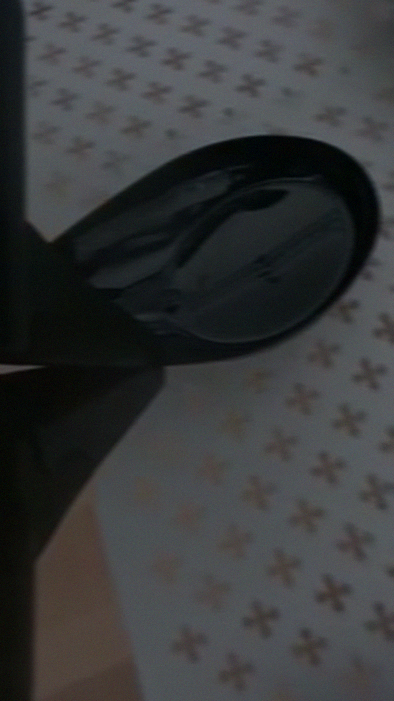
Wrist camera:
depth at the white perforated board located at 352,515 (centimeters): 11.6
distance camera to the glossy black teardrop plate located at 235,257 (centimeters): 11.2
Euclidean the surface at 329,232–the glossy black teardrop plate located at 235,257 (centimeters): 2.0
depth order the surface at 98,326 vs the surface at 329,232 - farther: surface at 329,232
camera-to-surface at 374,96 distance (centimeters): 12.9
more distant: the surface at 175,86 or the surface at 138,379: surface at 175,86
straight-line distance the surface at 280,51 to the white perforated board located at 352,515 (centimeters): 11.5
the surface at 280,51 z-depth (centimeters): 13.5
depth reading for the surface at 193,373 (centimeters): 12.6
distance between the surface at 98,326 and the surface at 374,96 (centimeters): 9.9
